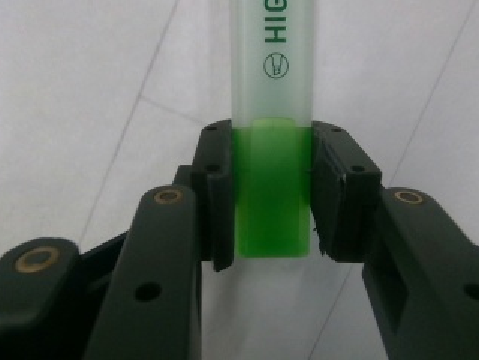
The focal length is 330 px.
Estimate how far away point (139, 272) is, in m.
0.06
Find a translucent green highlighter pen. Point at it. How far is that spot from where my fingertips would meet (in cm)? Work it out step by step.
Where the fingertips would meet: pixel (263, 166), depth ≈ 10.8 cm
Translucent green highlighter pen: pixel (271, 143), depth ≈ 9.1 cm
Forward = object depth - fingertip depth = 9.1 - 10.8 = -1.7 cm
Right of the fingertips ≈ 0.2 cm
Down from the fingertips ≈ -0.6 cm
Distance = √(forward² + right² + down²) = √((-1.7)² + 0.2² + (-0.6)²) = 1.8 cm
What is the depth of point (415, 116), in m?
0.11
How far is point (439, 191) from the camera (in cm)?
11.2
